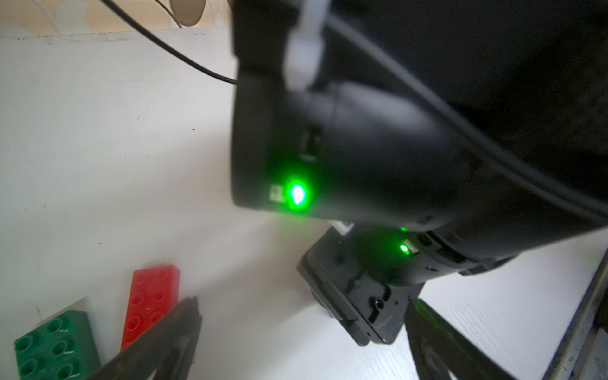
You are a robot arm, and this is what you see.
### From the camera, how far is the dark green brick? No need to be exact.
15 cm

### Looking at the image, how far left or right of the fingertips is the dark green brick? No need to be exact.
18 cm left

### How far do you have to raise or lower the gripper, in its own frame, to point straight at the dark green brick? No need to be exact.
8 cm down

